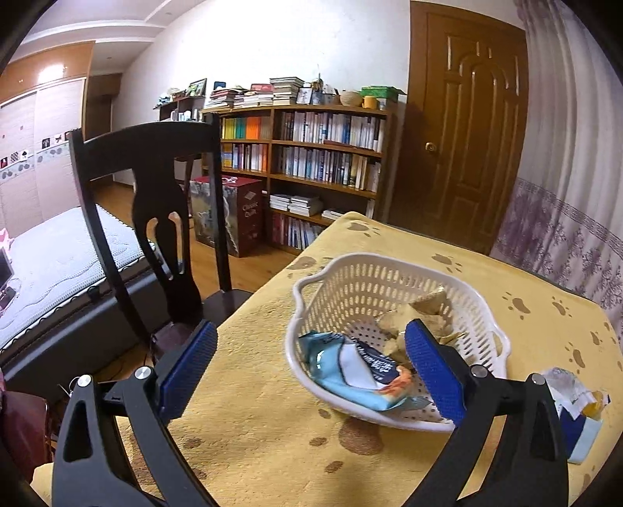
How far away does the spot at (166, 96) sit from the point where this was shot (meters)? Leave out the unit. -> 2.084
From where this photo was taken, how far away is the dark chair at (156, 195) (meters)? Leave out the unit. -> 0.468
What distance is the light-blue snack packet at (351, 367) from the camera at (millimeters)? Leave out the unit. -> 147
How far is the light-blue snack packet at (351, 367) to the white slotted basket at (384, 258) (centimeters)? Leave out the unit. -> 12.6
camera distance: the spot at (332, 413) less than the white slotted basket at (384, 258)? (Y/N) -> Y
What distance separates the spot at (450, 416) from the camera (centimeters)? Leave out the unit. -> 5.8
